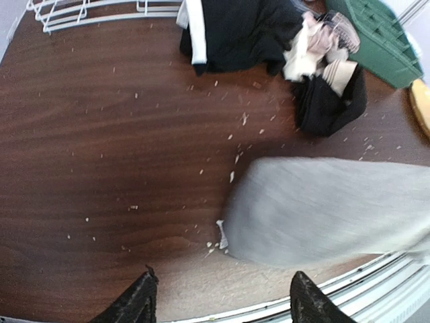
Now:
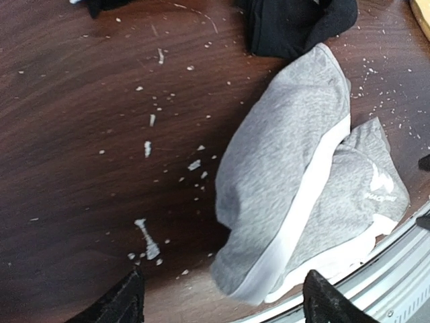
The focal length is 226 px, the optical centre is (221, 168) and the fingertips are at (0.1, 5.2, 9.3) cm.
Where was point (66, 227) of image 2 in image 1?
[165, 217]
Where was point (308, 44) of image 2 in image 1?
[332, 128]
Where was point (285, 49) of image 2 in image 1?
[319, 129]
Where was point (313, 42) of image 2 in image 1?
[336, 127]
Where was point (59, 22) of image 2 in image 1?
[169, 68]
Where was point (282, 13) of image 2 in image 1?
[321, 105]
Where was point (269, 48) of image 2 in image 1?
[311, 127]
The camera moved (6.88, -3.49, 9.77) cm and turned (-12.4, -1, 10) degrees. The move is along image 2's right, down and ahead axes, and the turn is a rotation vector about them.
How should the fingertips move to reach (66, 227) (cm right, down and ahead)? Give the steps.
Match in image 1: (165, 217)
Lens distortion: too large to triangulate
Estimated depth ≈ 14.5 cm
Right of the camera ≈ -12.1 cm
Down from the camera ≈ 4.6 cm
Offset = (right, down, depth) - fingertips = (-12.1, 4.6, 14.5) - (0.1, 5.2, 9.3) = (-12.2, -0.6, 5.2) cm
Between the fingers? no
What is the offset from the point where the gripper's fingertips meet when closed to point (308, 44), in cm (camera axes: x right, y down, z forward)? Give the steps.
Match in image 1: (332, 128)
Lens distortion: too large to triangulate
Estimated depth ≈ 16.8 cm
Right of the camera ≈ 7.6 cm
Down from the camera ≈ -10.8 cm
Offset = (right, down, depth) - fingertips = (7.6, -10.8, 16.8) - (0.1, 5.2, 9.3) = (7.5, -16.0, 7.5) cm
Between the fingers? no
